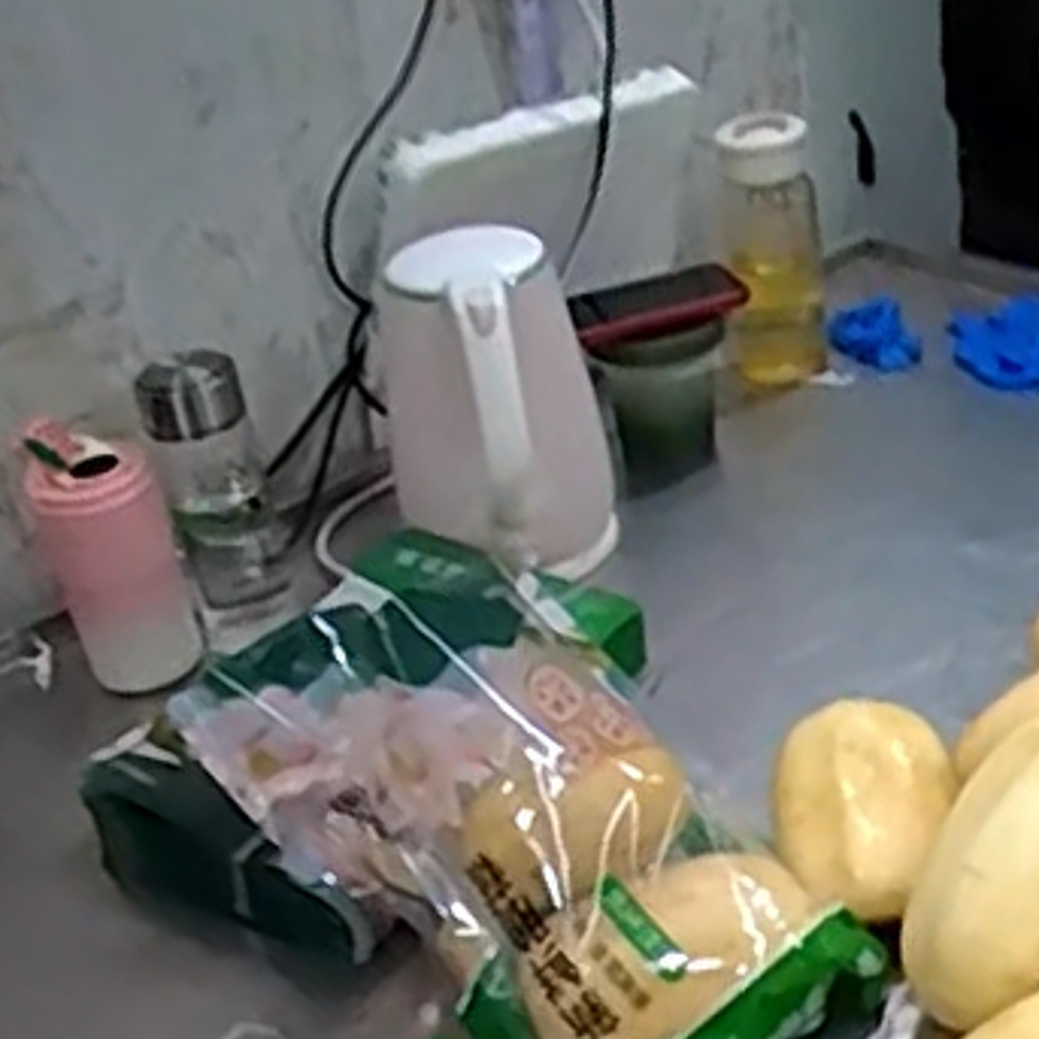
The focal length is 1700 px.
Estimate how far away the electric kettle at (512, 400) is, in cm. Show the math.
Edges: (501, 225), (553, 573)
Real span ≈ 23.1 cm
Span in the image = √((553 − 501)² + (573 − 225)²) = 352 px
Depth = focal length × real span / span in the image = 1700 × 23.1 / 352 = 111.6 cm
